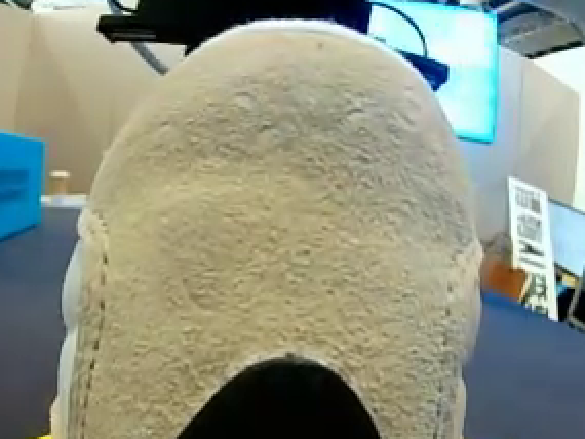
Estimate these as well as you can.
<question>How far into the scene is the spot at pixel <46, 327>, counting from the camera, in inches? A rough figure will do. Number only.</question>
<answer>9</answer>
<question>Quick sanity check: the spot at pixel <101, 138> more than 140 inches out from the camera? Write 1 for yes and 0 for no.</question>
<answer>0</answer>
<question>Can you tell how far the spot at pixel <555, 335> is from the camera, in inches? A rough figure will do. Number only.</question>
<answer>14</answer>
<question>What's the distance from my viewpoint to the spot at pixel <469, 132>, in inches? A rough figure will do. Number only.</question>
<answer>73</answer>
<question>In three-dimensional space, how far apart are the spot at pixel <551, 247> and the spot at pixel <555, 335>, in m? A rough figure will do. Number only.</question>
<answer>2.43</answer>
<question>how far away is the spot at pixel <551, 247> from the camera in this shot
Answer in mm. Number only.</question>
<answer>2373</answer>
